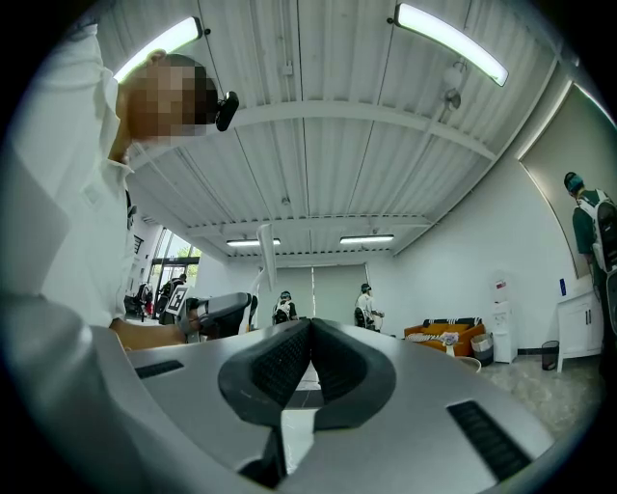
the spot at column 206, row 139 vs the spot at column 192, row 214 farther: The spot at column 192, row 214.
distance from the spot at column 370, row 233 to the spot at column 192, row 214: 13.7 ft.
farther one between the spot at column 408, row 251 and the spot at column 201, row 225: The spot at column 408, row 251.
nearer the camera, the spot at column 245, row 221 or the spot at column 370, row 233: The spot at column 245, row 221.
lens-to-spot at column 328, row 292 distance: 14.7 ft.
